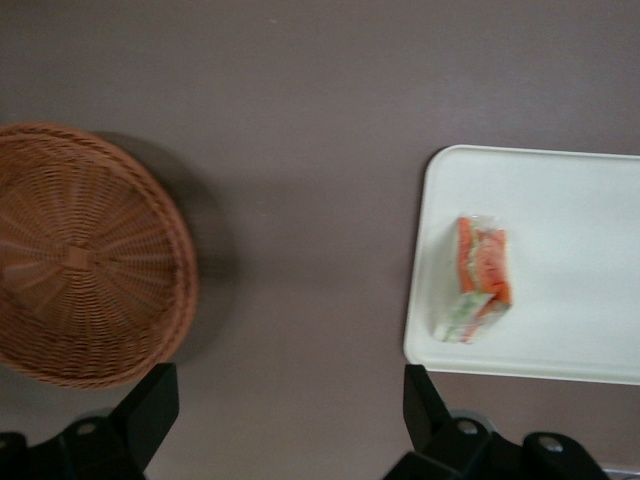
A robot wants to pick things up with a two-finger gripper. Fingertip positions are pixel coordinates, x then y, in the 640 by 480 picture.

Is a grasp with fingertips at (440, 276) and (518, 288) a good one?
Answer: Yes

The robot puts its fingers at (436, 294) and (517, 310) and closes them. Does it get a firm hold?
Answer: Yes

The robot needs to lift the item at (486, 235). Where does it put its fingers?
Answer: [[441, 301], [509, 313]]

